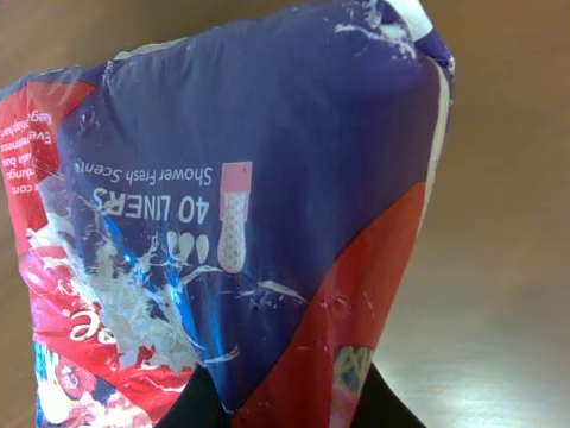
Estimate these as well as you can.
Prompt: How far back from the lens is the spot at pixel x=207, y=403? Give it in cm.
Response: 6 cm

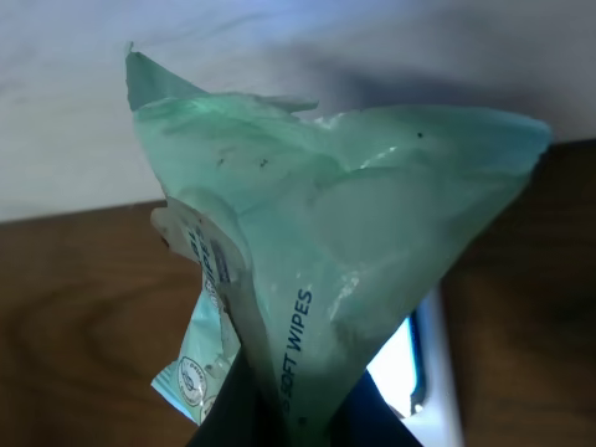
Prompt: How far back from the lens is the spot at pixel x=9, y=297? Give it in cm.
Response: 36 cm

